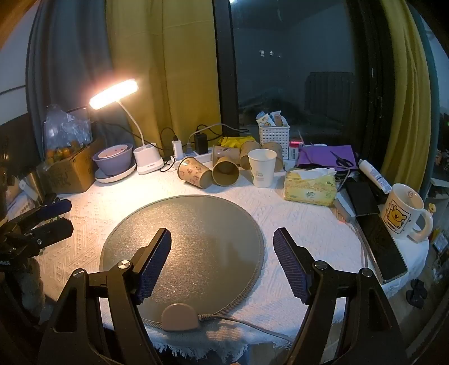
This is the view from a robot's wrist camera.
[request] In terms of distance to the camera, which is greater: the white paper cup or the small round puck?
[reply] The white paper cup.
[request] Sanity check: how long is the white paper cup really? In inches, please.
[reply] 4.2 inches.
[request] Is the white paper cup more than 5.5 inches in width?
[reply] Nope.
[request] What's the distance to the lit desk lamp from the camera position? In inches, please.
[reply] 14.4 inches.
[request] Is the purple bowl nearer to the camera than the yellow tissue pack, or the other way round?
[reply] The yellow tissue pack.
